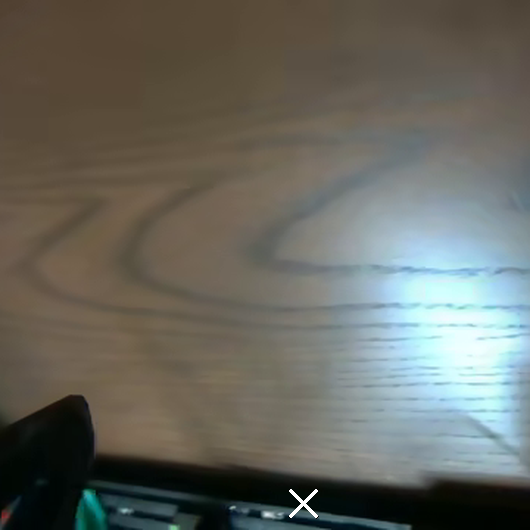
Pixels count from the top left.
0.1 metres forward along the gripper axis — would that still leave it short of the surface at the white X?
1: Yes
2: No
1: Yes
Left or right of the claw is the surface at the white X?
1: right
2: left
2: left
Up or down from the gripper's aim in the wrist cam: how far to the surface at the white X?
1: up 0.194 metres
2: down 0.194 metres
2: down 0.194 metres
